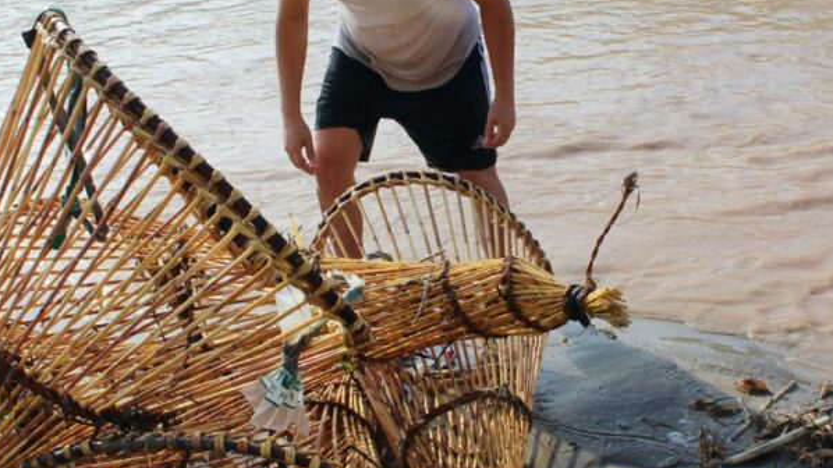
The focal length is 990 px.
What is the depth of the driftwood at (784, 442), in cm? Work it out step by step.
Edges: (724, 464), (831, 419)
Actual size ≈ 27.1 cm
Apparent size = √((831 - 724)² + (464 - 419)²) = 116 px
Distance = focal length · actual size / apparent size = 990 · 27.1 / 116 = 231.3 cm
